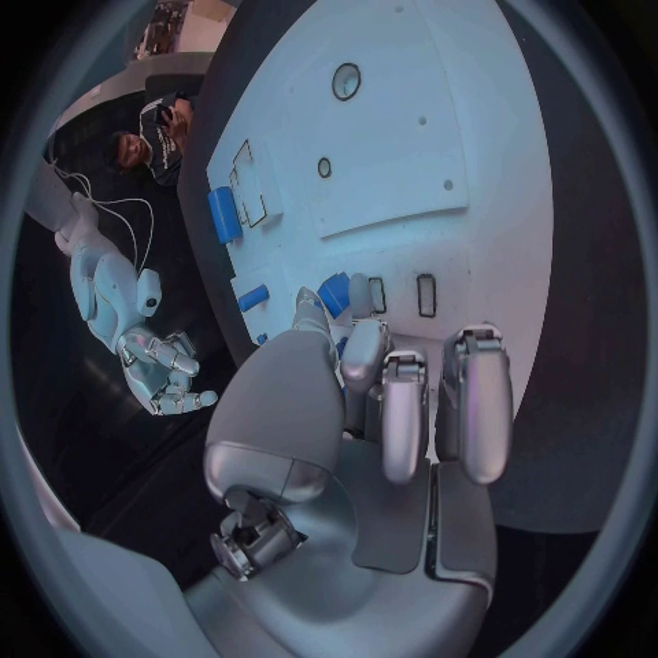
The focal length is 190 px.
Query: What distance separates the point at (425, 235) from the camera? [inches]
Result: Around 4.0 in.
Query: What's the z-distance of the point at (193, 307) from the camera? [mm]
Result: Its depth is about 951 mm.
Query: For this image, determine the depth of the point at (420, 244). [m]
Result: 0.100 m from the camera.
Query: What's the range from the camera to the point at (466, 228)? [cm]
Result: Estimated at 8.2 cm.
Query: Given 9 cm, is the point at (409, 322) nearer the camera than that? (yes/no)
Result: no
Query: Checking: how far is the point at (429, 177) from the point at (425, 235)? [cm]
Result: It's about 2.9 cm.
